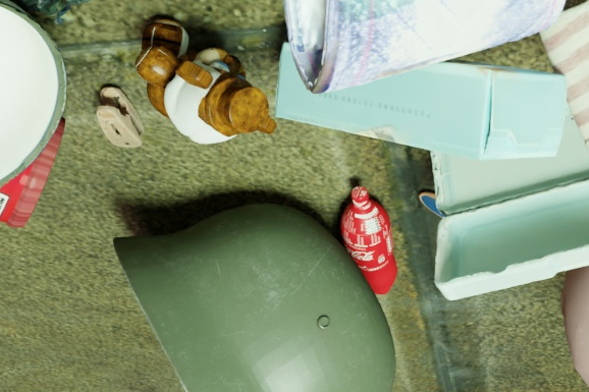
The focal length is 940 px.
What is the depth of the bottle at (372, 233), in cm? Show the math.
Opposite edges: (359, 185), (375, 294)
Physical size ≈ 9.3 cm
Size in pixels = √((375 - 359)² + (294 - 185)²) = 110 px
Depth = focal length × physical size / size in pixels = 940 × 9.3 / 110 = 79.5 cm
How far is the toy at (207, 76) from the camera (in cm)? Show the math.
Opposite edges: (150, 21), (267, 133)
Physical size ≈ 10.3 cm
Size in pixels = √((267 - 150)² + (133 - 21)²) = 162 px
Depth = focal length × physical size / size in pixels = 940 × 10.3 / 162 = 59.8 cm
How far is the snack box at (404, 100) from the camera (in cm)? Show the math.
Opposite edges: (276, 91), (568, 120)
Physical size ≈ 17.7 cm
Size in pixels = √((568 - 276)² + (120 - 91)²) = 293 px
Depth = focal length × physical size / size in pixels = 940 × 17.7 / 293 = 56.8 cm
